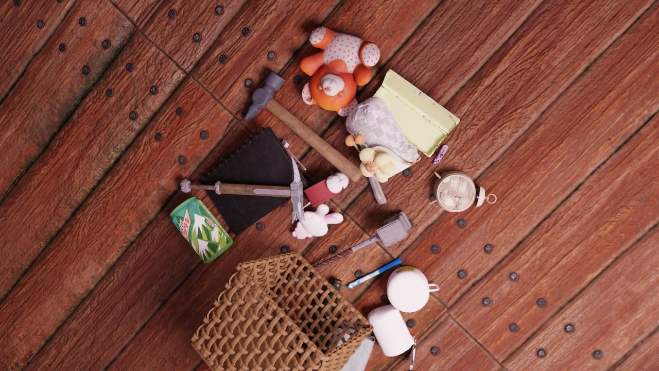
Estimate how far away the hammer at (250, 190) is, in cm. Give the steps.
Opposite edges: (180, 190), (298, 165)
True size across the view: about 27.5 cm
Size in the image = sqrt((298 - 180)^2 + (190 - 165)^2) = 121 px
Focal length: about 470 px
Distance from the camera = focal length * true size / size in the image = 470 * 27.5 / 121 = 106.8 cm
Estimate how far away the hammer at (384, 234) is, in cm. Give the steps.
Opposite edges: (315, 269), (404, 212)
True size across the view: about 24.1 cm
Size in the image = sqrt((404 - 315)^2 + (269 - 212)^2) = 106 px
Distance from the camera = focal length * true size / size in the image = 470 * 24.1 / 106 = 106.9 cm
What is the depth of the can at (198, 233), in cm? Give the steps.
Opposite edges: (180, 204), (221, 254)
True size across the view: about 15.4 cm
Size in the image = sqrt((221 - 180)^2 + (254 - 204)^2) = 65 px
Distance from the camera = focal length * true size / size in the image = 470 * 15.4 / 65 = 111.4 cm
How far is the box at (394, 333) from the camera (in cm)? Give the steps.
Opposite edges: (378, 307), (411, 369)
True size across the view: about 16.1 cm
Size in the image = sqrt((411 - 378)^2 + (369 - 307)^2) = 70 px
Distance from the camera = focal length * true size / size in the image = 470 * 16.1 / 70 = 108.1 cm
